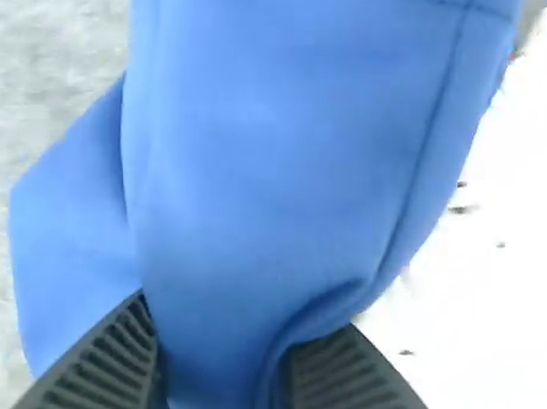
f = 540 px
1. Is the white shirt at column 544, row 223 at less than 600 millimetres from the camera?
yes
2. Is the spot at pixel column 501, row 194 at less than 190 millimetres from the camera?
no
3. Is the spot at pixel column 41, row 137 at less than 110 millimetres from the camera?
no
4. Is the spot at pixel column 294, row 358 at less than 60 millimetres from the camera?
no
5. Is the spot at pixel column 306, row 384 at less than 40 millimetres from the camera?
no
